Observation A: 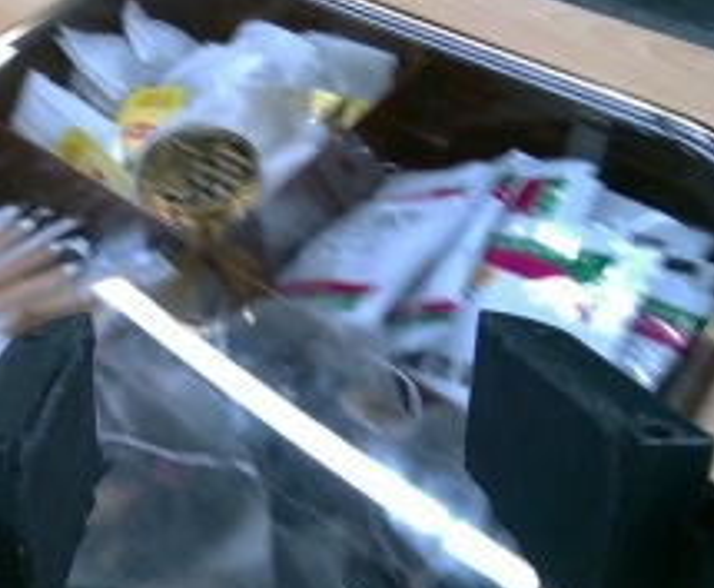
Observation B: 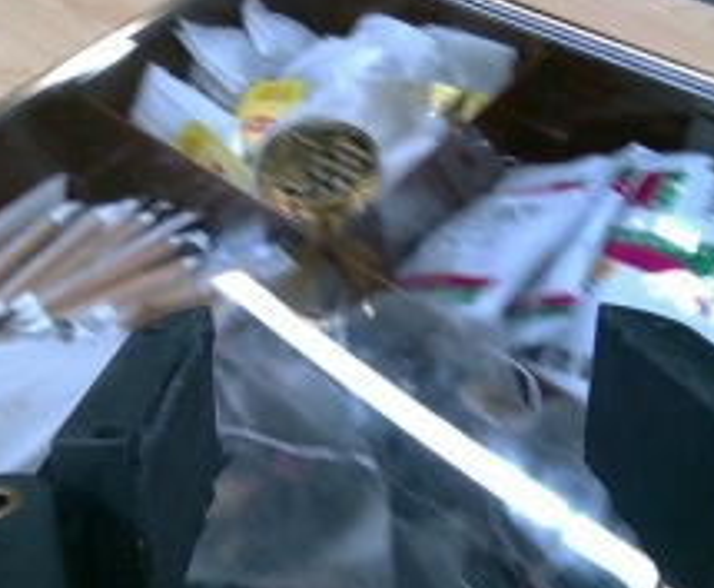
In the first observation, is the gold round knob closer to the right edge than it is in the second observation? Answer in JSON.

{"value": "no"}

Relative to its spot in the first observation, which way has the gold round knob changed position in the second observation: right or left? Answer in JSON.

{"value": "right"}

